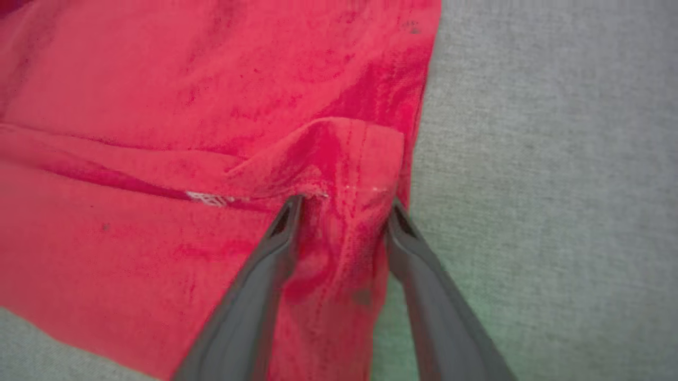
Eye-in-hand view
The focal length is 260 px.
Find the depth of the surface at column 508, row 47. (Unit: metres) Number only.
0.111
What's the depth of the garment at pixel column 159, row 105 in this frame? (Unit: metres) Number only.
0.119
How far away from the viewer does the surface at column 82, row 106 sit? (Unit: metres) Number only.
0.123
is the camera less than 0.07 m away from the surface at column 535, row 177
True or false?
false
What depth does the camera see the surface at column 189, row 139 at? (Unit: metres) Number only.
0.113
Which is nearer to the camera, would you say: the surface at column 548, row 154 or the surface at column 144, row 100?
surface at column 548, row 154
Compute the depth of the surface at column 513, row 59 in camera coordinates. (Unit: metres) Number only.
0.109
